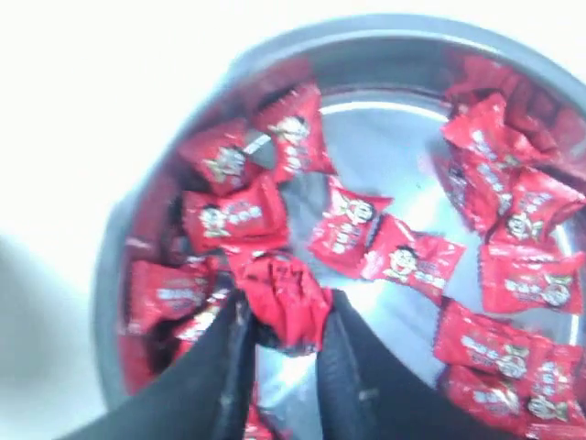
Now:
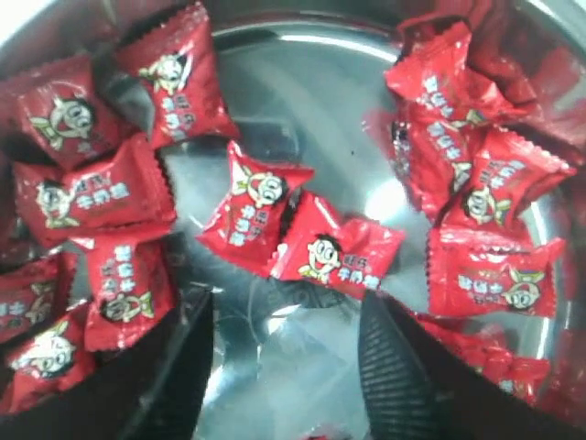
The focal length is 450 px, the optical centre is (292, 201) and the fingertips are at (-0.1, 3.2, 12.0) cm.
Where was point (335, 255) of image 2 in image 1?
[412, 261]
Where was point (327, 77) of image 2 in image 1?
[398, 132]
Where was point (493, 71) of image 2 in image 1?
[522, 126]
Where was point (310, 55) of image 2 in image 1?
[385, 116]
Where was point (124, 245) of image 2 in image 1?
[258, 250]
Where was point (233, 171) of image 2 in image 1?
[333, 199]
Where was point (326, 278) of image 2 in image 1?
[405, 278]
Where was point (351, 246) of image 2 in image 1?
[425, 254]
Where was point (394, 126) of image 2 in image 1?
[450, 168]
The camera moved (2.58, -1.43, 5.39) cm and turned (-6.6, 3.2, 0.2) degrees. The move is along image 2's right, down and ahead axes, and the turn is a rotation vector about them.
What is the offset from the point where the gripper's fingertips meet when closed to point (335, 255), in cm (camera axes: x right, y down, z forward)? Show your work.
Match in image 1: (412, 261)
Lens distortion: small
Corrected for the turn = (412, 261) rotated by (6.6, -3.2, -0.2) degrees = (385, 208)
Disparity in x = 385 - 335 = 50 px
Pixels from centre = 385 - 292 = 93 px
Depth = (focal length · move right - pixels from centre · move ahead) / disparity = (450 · 2.58 - 93 · 5.39) / 50 = (1161 - 501.27) / 50 = 659.73 / 50 = 13.2 cm
Right of the camera = (x - centre x) · depth / focal length = (335 - 292) · 13.2 / 450 = 1.3 cm
Down from the camera = (y - centre y) · depth / focal length = (255 - 201) · 13.2 / 450 = 1.6 cm
Offset = (right, down, depth) - fingertips = (1.3, 1.6, 13.2) - (-0.1, 3.2, 12.0) = (1.4, -1.6, 1.2) cm
Between the fingers? no
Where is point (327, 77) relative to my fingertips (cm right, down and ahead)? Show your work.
Match in image 1: (398, 132)
Lens distortion: small
Corrected for the turn = (398, 132) rotated by (6.6, -3.2, -0.2) degrees = (374, 79)
Disparity in x = 374 - 327 = 47 px
Pixels from centre = 374 - 292 = 82 px
Depth = (focal length · move right - pixels from centre · move ahead) / disparity = (450 · 2.58 - 82 · 5.39) / 47 = (1161 - 441.98) / 47 = 719.02 / 47 = 15.3 cm
Right of the camera = (x - centre x) · depth / focal length = (327 - 292) · 15.3 / 450 = 1.2 cm
Down from the camera = (y - centre y) · depth / focal length = (77 - 201) · 15.3 / 450 = -4.2 cm
Offset = (right, down, depth) - fingertips = (1.2, -4.2, 15.3) - (-0.1, 3.2, 12.0) = (1.3, -7.4, 3.3) cm
Between the fingers? no
